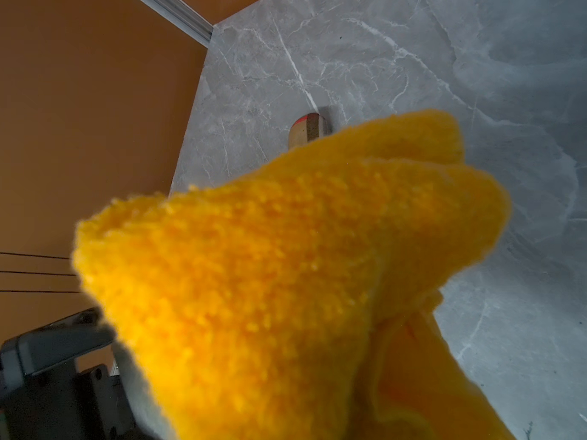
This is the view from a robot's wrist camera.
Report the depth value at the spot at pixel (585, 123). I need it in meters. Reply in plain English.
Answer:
The range from the camera to the spot at pixel (585, 123) is 0.236 m.
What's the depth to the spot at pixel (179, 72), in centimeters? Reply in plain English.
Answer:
Along the camera's viewing axis, the spot at pixel (179, 72) is 75.0 cm out.
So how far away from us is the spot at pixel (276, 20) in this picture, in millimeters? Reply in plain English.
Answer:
The spot at pixel (276, 20) is at a depth of 555 mm.
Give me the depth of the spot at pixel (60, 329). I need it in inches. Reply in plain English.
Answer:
The estimated depth of the spot at pixel (60, 329) from the camera is 6.6 in.
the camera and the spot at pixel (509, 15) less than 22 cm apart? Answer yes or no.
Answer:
no
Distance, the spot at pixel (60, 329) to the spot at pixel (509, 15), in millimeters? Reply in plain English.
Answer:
Going straight from the spot at pixel (60, 329) to the spot at pixel (509, 15) covers 452 mm.
